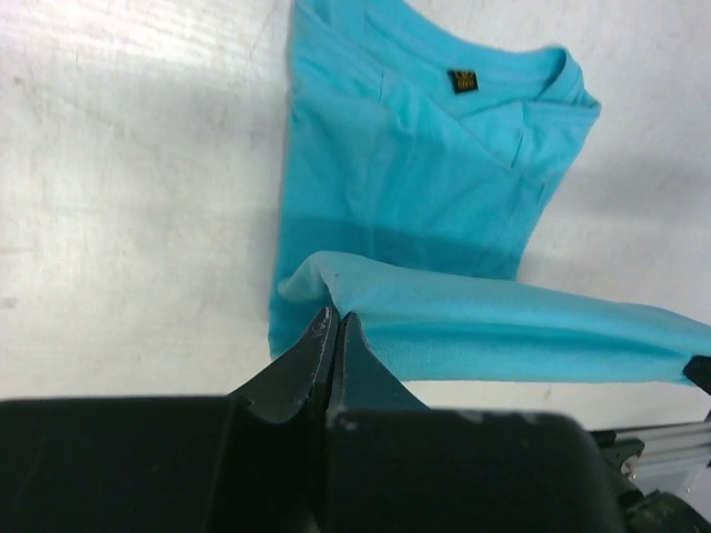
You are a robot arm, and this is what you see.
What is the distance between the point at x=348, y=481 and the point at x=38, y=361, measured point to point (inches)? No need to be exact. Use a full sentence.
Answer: In the real scene, the point at x=348, y=481 and the point at x=38, y=361 are separated by 13 inches, point to point.
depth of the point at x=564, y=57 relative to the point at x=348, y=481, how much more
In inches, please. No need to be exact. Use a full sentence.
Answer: Relative to the point at x=348, y=481, the point at x=564, y=57 is further back by 11 inches.
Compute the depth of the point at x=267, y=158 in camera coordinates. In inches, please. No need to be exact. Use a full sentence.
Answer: The point at x=267, y=158 lies at roughly 11 inches from the camera.
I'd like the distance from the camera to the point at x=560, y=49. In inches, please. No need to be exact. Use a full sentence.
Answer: Looking through the camera, the point at x=560, y=49 is about 13 inches away.
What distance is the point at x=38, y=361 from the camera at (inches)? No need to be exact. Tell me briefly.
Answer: The point at x=38, y=361 is at a depth of 11 inches.
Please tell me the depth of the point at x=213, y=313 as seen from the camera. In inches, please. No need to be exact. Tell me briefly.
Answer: The depth of the point at x=213, y=313 is 12 inches.
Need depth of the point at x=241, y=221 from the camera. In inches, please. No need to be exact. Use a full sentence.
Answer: Relative to the camera, the point at x=241, y=221 sits at a depth of 12 inches.
